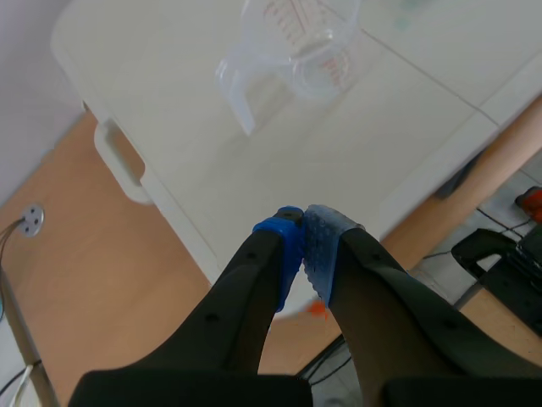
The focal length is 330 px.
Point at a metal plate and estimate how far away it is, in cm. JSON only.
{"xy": [32, 215], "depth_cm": 72.8}
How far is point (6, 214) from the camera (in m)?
0.76
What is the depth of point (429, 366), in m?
0.06
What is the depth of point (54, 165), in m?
0.74
